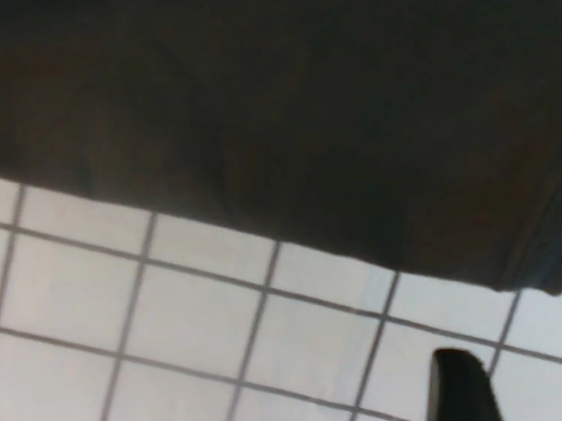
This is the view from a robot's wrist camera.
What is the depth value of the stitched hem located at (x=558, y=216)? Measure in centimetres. 23.6
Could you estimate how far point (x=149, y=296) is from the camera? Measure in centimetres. 26.9
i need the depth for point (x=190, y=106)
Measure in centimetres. 23.8
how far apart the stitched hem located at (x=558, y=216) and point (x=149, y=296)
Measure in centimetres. 15.6
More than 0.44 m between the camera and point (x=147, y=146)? no
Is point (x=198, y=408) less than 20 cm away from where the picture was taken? no
